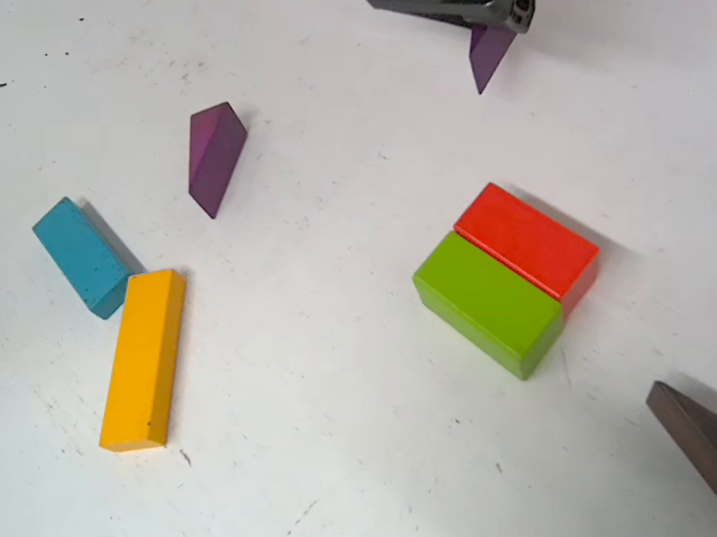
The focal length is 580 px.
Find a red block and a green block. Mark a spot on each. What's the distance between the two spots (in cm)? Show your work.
Red block: pixel (517, 234), depth: about 26.4 cm
Green block: pixel (472, 291), depth: about 25.8 cm
Difference in the image plane: about 3.2 cm
Depth difference = 26.4 - 25.8 = 0.6 cm
Total distance = sqrt(difference in the image plane^2 + depth difference^2) = sqrt(3.2^2 + 0.6^2) = 3.3 cm
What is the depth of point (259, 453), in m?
0.281
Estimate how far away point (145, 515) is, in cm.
28.3
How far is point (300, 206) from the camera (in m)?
0.344
